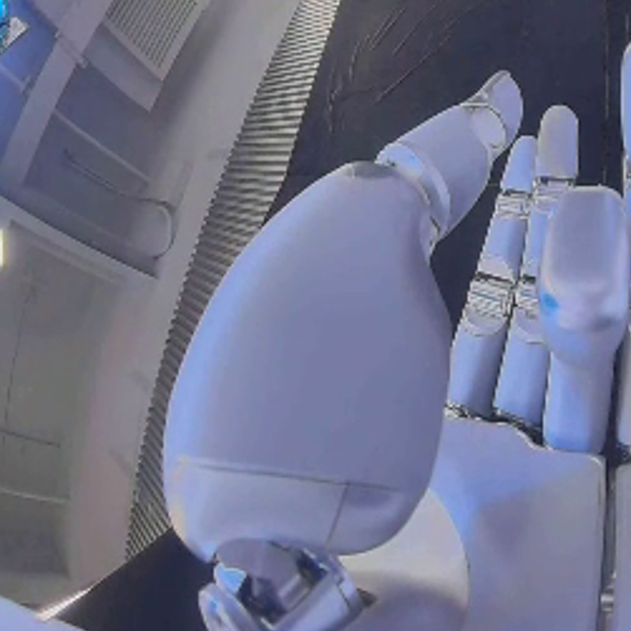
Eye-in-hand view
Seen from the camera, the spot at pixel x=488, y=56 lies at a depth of 2.4ft.
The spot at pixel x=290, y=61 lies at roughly 4.5ft from the camera.
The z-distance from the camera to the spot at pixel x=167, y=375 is 4.8ft.
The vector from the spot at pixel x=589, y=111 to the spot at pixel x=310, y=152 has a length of 2.8ft.
